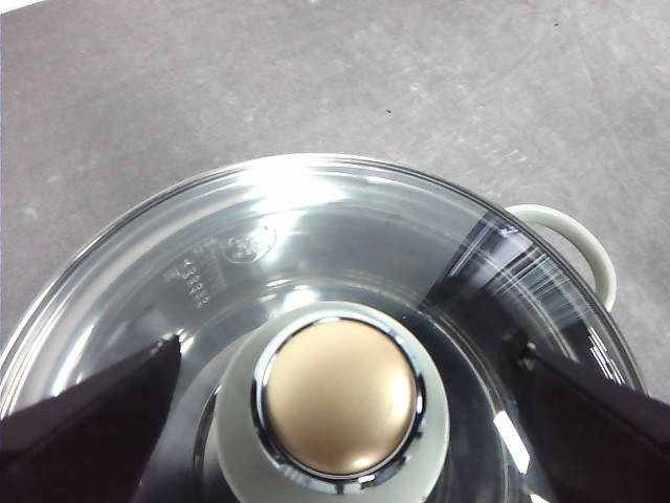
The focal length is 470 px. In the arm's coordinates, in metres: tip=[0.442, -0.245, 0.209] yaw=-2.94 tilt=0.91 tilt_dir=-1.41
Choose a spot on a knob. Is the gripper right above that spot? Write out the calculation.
Knob: pixel (338, 398)
Spot straight below the gripper: (342, 348)
Error right in the image ≈ -0.002 m
Error up in the image ≈ -0.014 m
Image right, in the arm's axes = (cos(yaw), sin(yaw)) = (cos(-2.94), sin(-2.94)) = (-0.980, -0.200)
Image up, in the arm's axes = (-sin(yaw), cos(yaw)) = (0.200, -0.980)
Move = error right × image right + error up × image up = -0.002 × (-0.980, -0.200) + (-0.014) × (0.200, -0.980) = (-0.001, 0.014) m
Target = tip + move = (0.442, -0.245) + (-0.001, 0.014) = (0.441, -0.231) m
Length of the move = √((-0.001)² + 0.014²) = 0.014 m
Lined up (within 0.02 m)? 0.014 < 0.02, so yes
